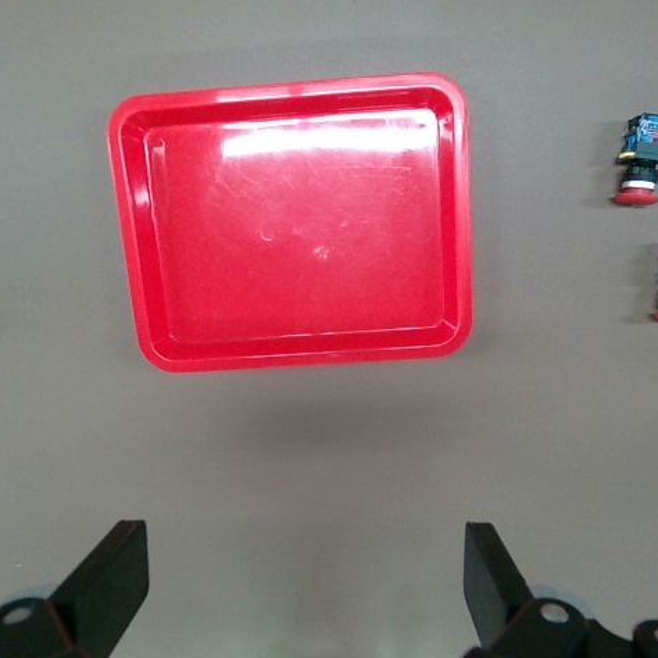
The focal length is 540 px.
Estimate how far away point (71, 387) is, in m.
0.574
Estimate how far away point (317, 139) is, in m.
0.514
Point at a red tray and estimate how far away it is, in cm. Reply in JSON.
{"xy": [297, 221], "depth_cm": 53.1}
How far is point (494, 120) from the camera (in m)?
0.511
